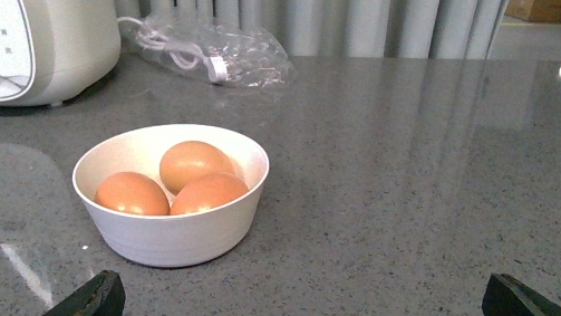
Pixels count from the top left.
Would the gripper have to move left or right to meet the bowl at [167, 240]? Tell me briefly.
It's left for the bowl at [167, 240].
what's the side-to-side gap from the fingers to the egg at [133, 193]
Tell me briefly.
0.080 m to the left, approximately.
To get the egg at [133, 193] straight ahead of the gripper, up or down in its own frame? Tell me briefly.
Move the gripper down.
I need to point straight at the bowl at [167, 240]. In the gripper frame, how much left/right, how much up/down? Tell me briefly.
You'd move 0.057 m to the left and 0.074 m down.
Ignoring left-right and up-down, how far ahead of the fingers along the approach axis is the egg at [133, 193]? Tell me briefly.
Approximately 0.141 m.
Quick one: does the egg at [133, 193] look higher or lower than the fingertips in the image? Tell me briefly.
In the image, the egg at [133, 193] appears higher than the fingertips.
